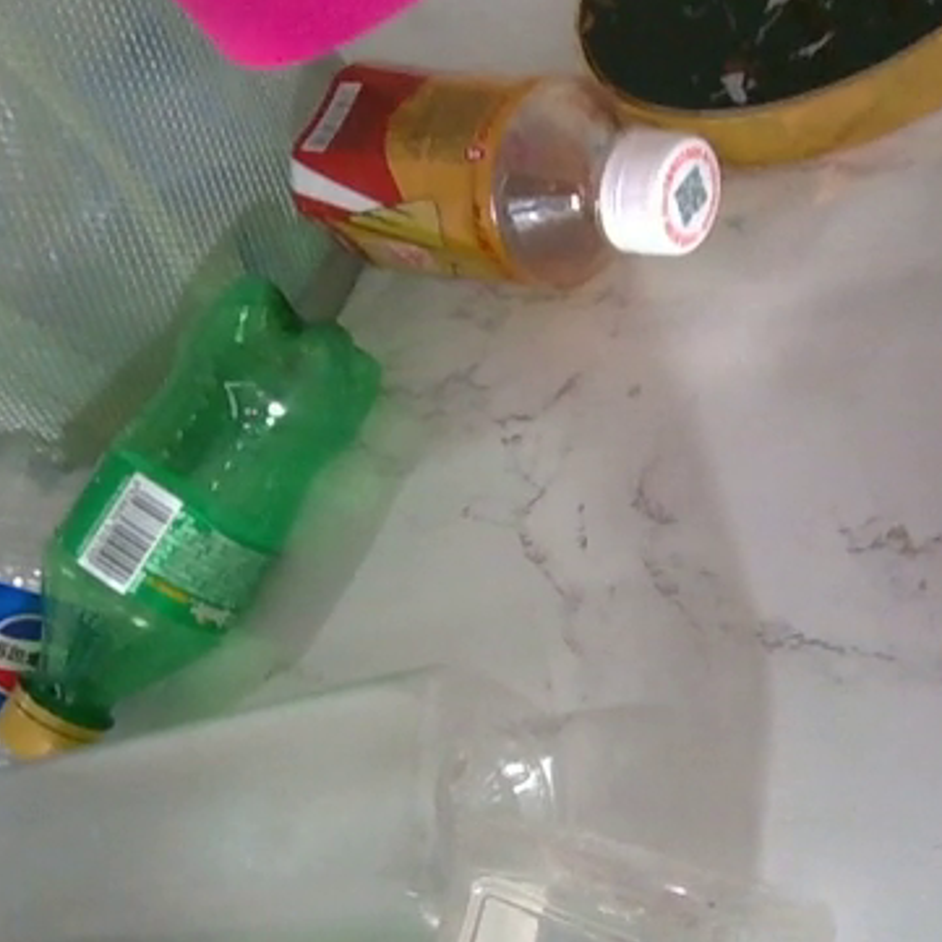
Is pulling the squarish bottle located at [484, 178] to the right in the photo a way to move it away from the green bottle located at [163, 551]?
Options: no | yes
Answer: yes
From the camera's view, is it false that the green bottle located at [163, 551] is to the left of the gripper?
Options: yes | no
Answer: no
